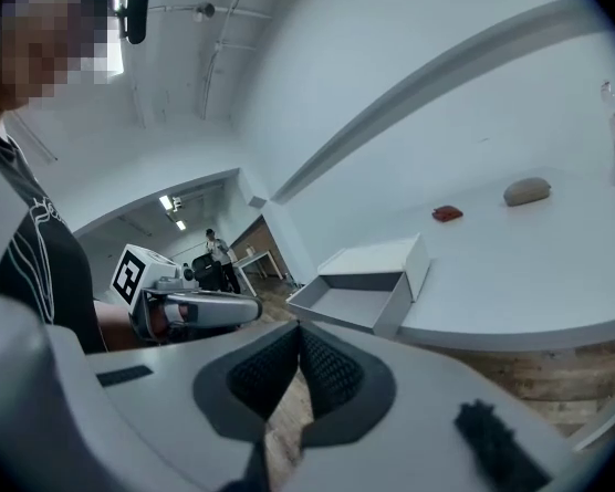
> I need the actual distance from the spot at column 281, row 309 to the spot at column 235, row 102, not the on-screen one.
2.98 meters
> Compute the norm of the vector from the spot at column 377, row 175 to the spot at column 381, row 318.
1.21 meters
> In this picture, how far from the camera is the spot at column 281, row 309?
2.22 meters
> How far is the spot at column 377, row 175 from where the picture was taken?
1.14 meters
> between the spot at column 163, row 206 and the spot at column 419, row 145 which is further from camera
the spot at column 163, row 206
